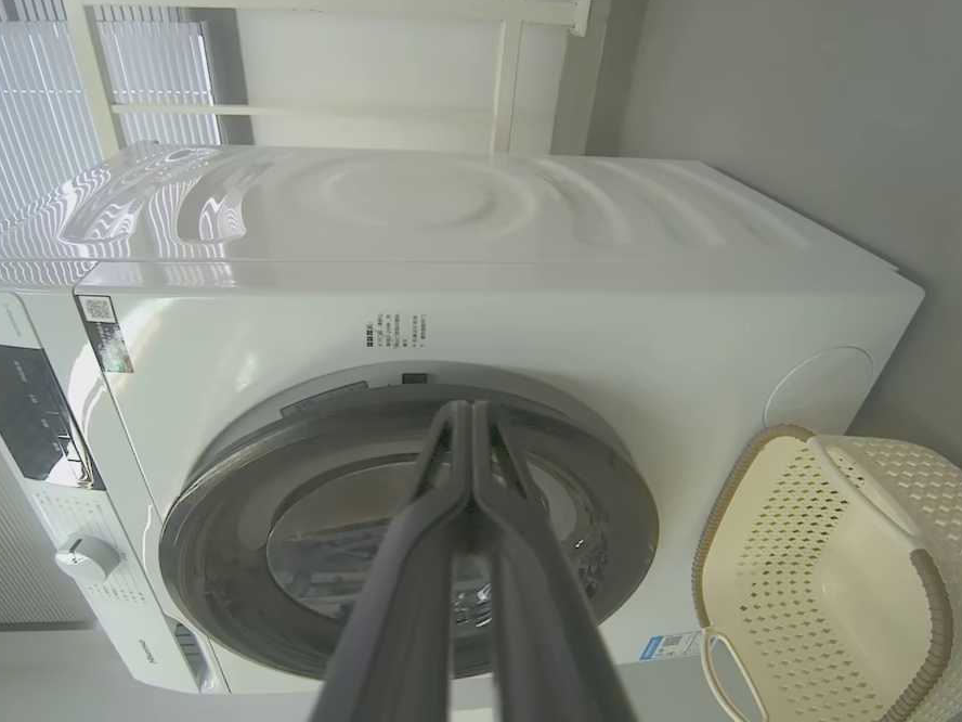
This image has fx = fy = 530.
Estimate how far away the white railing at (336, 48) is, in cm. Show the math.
Physical size: about 97.2 cm
Edge pixels: (73, 48), (518, 48)
Size in pixels = 518 - 73 = 445 px
Depth = focal length * physical size / size in pixels = 530 * 97.2 / 445 = 115.8 cm
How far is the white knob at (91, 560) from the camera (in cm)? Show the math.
Physical size: about 5.7 cm
Edge pixels: (62, 546), (110, 570)
Size in pixels = sqrt((110 - 62)^2 + (570 - 546)^2) = 54 px
Depth = focal length * physical size / size in pixels = 530 * 5.7 / 54 = 55.9 cm
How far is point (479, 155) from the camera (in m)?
0.80
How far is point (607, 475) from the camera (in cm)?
47.1
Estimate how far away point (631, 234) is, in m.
0.53
